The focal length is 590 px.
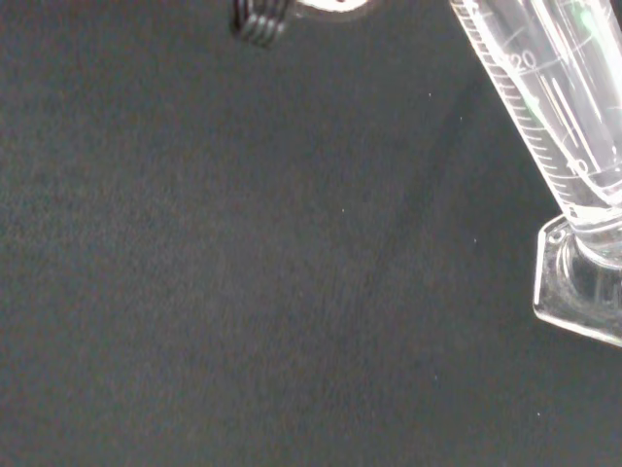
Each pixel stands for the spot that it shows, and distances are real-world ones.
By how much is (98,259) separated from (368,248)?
123 mm

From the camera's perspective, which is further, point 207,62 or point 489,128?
point 489,128

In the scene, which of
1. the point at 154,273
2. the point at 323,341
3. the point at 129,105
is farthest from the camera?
the point at 323,341

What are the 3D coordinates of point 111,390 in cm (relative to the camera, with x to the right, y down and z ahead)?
(-9.2, 7.1, 27.3)

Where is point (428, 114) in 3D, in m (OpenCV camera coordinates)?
(0.053, -0.056, 0.275)

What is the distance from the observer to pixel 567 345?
1.096 feet

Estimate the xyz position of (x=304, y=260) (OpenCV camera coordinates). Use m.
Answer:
(-0.004, 0.012, 0.280)

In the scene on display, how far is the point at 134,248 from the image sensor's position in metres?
0.258

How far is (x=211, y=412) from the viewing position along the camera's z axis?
0.289 meters

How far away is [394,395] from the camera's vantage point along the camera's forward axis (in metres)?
0.314

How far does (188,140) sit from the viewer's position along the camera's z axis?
9.88 inches

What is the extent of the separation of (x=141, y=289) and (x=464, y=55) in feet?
0.587

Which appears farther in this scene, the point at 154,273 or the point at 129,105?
the point at 154,273

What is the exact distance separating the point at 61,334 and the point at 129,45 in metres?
0.126

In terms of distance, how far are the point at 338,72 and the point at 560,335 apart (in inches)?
7.55

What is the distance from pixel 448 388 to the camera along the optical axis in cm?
32.1

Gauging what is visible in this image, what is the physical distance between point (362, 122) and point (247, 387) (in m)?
0.139

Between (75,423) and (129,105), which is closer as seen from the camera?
(129,105)

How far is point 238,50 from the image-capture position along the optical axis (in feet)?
0.808

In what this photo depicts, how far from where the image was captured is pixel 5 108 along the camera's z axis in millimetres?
231

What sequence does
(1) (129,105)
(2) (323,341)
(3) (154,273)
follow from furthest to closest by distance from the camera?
(2) (323,341), (3) (154,273), (1) (129,105)

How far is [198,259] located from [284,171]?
0.180 ft

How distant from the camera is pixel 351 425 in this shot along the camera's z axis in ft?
1.024
